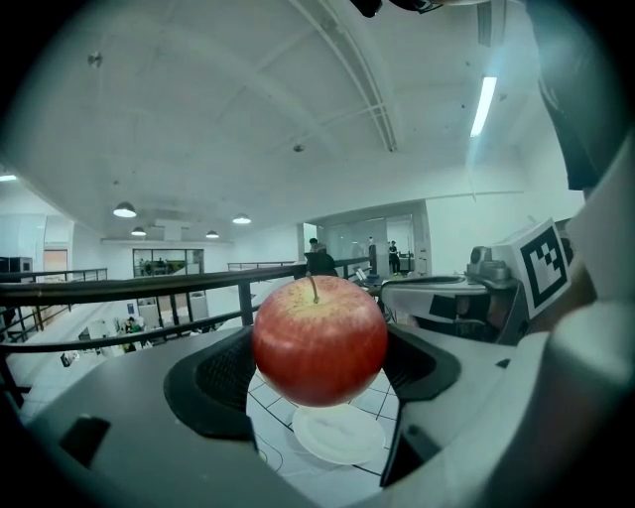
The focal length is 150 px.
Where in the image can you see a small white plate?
[338,435]

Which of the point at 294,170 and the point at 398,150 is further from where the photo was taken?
the point at 294,170

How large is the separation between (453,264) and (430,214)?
108.2cm

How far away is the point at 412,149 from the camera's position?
252.3 cm

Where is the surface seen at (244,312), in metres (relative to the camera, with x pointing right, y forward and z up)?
(-0.417, 0.765, -0.340)

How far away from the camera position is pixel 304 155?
3138 mm

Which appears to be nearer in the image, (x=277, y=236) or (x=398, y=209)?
(x=398, y=209)

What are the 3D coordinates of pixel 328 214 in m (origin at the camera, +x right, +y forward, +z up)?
(0.264, 3.624, 0.929)

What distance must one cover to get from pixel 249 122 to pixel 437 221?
3.966 m

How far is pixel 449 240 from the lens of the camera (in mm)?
2341

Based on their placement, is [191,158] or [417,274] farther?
[417,274]

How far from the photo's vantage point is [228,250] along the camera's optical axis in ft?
19.769

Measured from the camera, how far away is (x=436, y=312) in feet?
0.359

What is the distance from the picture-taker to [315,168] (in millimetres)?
3707

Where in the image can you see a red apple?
(320, 339)

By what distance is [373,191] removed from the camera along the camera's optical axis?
3049mm

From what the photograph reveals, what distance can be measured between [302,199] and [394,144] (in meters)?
2.622

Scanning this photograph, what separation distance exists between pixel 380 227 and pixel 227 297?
6.488 metres

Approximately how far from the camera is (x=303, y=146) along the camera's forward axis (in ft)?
6.943
